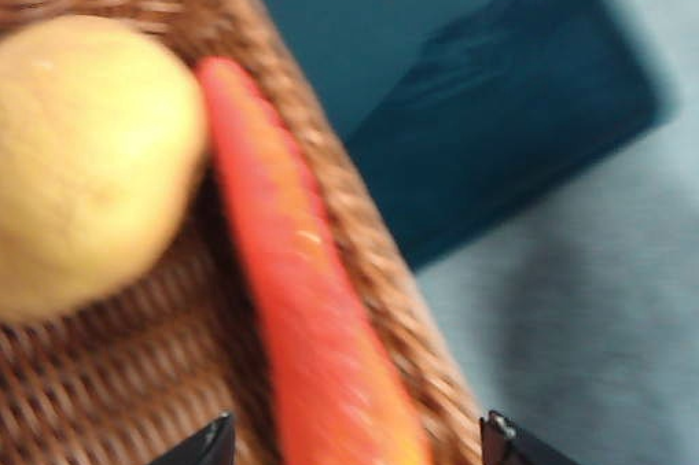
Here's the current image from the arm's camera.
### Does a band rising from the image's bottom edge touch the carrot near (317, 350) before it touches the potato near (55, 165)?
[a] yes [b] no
a

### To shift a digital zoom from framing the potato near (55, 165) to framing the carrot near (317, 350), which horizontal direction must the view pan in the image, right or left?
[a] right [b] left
a

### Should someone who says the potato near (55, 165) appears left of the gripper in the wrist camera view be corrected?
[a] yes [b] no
b

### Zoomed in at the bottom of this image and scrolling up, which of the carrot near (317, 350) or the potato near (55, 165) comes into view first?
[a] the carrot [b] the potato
a

